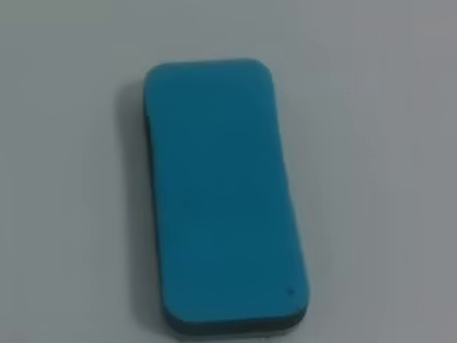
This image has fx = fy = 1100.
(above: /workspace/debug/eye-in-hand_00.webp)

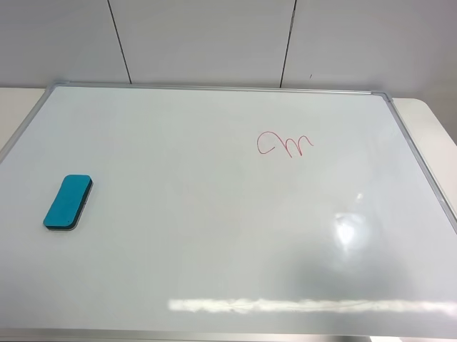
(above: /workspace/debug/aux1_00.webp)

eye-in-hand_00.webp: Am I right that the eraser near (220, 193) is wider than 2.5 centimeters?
Yes.
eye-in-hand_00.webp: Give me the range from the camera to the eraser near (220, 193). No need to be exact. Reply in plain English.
It's roughly 39 centimeters from the lens.
